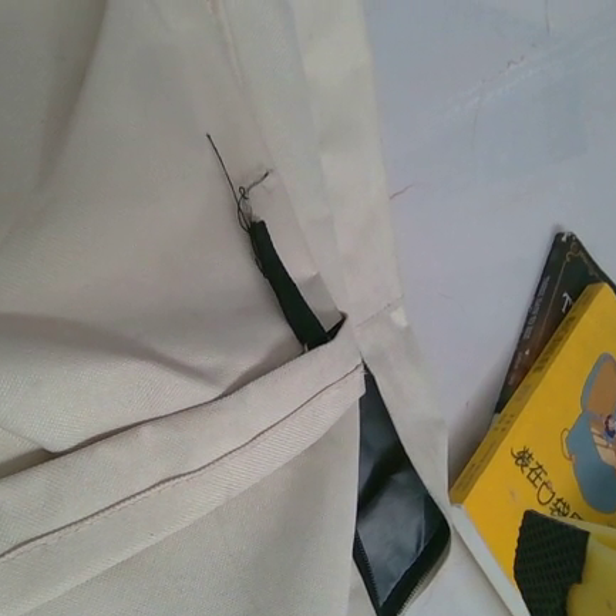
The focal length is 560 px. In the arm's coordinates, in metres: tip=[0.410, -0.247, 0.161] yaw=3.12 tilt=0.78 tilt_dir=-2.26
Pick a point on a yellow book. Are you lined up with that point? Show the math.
Yellow book: at (583, 445)
Going straight down, the gripper lands at: (85, 481)
Gap right in the picture ≈ 0.324 m
Gap up in the picture ≈ -0.008 m (measured parallel to the ground, though from here the point appears above the landing spot)
Picture right, in the arm's axes = (cos(yaw), sin(yaw)) = (cos(3.12), sin(3.12)) = (-1.000, 0.022)
Picture up, in the arm's axes = (-sin(yaw), cos(yaw)) = (-0.022, -1.000)
Move = gap right * picture right + gap up * picture up = 0.324 * (-1.000, 0.022) + (-0.008) * (-0.022, -1.000) = (-0.324, 0.015) m
Goal = tip + move = (0.410, -0.247) + (-0.324, 0.015) = (0.086, -0.232) m
Distance to move = sqrt((-0.324)^2 + 0.015^2) = 0.324 m
Lined up (within 0.02 m)? 0.324 >= 0.02, so no
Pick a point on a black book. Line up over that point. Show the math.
Black book: at (571, 269)
Going straight down, the gripper lands at: (85, 481)
Gap right in the picture ≈ 0.351 m
Gap up in the picture ≈ 0.113 m
Picture right, in the arm's axes = (cos(yaw), sin(yaw)) = (cos(3.12), sin(3.12)) = (-1.000, 0.022)
Picture up, in the arm's axes = (-sin(yaw), cos(yaw)) = (-0.022, -1.000)
Move = gap right * picture right + gap up * picture up = 0.351 * (-1.000, 0.022) + 0.113 * (-0.022, -1.000) = (-0.353, -0.105) m
Goal = tip + move = (0.410, -0.247) + (-0.353, -0.105) = (0.057, -0.352) m
Distance to move = sqrt((-0.353)^2 + (-0.105)^2) = 0.368 m
Lined up before moving (within 0.02 m)? 0.368 >= 0.02, so no
